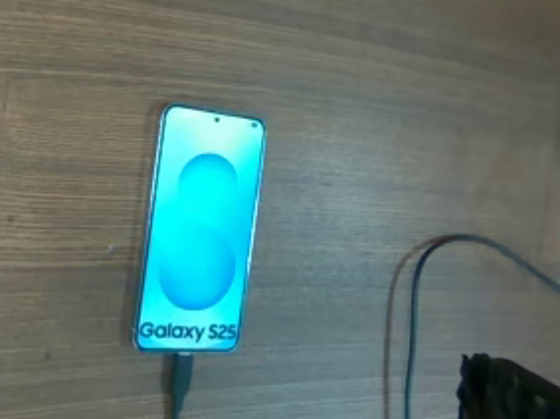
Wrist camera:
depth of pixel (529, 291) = 0.569 m
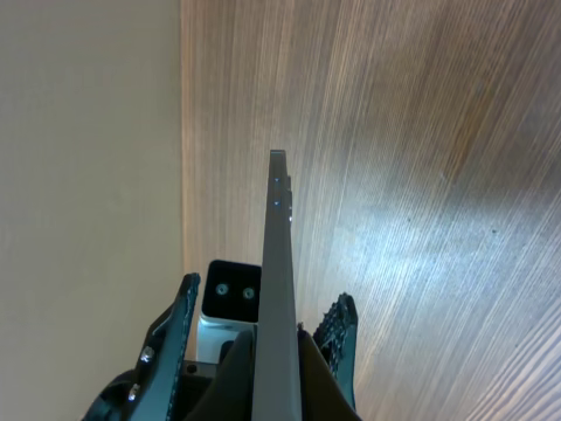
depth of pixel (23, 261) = 0.465 m
